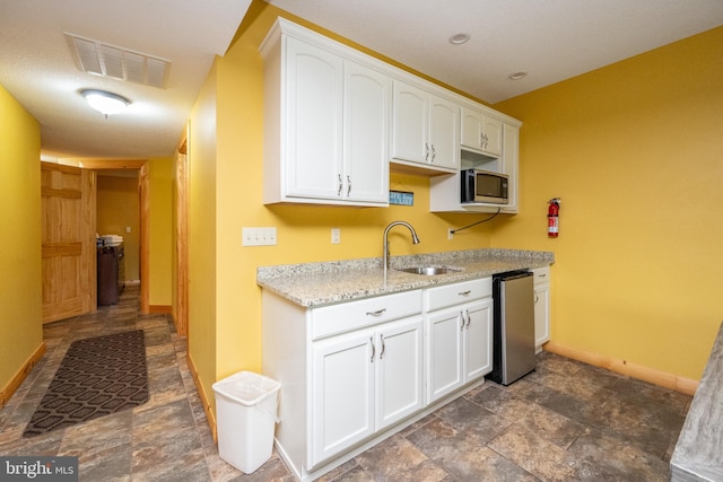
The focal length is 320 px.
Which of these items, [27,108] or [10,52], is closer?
[10,52]

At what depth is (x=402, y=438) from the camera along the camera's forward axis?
1868mm

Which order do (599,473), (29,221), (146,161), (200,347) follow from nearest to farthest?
1. (599,473)
2. (200,347)
3. (29,221)
4. (146,161)

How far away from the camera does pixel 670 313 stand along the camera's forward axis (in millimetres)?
2480

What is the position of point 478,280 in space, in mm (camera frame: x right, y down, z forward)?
(838, 283, 2322)

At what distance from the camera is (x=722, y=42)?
225 cm

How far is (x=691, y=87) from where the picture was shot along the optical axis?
7.78 ft

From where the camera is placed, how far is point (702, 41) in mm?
2322

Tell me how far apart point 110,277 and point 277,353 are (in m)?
4.84

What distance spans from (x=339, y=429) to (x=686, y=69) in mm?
3421

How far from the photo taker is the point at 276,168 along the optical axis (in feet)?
5.95

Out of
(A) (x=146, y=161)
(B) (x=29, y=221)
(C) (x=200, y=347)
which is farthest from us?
(A) (x=146, y=161)

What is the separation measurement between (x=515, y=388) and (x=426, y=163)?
1825mm

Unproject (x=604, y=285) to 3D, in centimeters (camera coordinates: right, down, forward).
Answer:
(212, 38, 283)

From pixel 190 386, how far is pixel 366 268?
164 centimetres

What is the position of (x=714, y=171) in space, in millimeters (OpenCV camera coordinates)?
(2494, -495, 2289)

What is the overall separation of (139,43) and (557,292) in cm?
374

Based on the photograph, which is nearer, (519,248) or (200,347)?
(200,347)

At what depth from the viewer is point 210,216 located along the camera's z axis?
1.98 metres

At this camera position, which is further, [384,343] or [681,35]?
[681,35]

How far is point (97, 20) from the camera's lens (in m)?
1.59

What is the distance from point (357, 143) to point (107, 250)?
5351 mm

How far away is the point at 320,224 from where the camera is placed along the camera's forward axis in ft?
7.43
